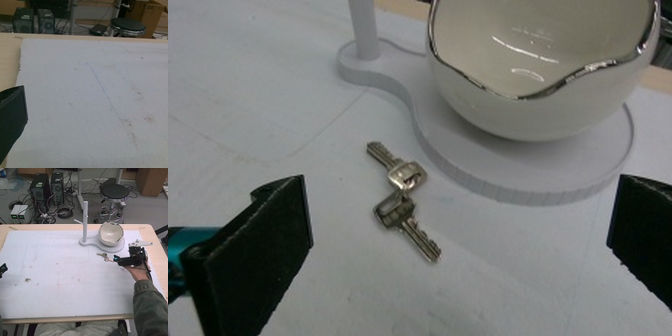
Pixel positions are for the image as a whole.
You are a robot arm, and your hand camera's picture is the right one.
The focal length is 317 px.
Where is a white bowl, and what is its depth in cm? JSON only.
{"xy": [537, 58], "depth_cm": 24.7}
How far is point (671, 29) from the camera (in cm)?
81.6
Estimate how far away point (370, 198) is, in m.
0.208
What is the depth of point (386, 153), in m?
0.227
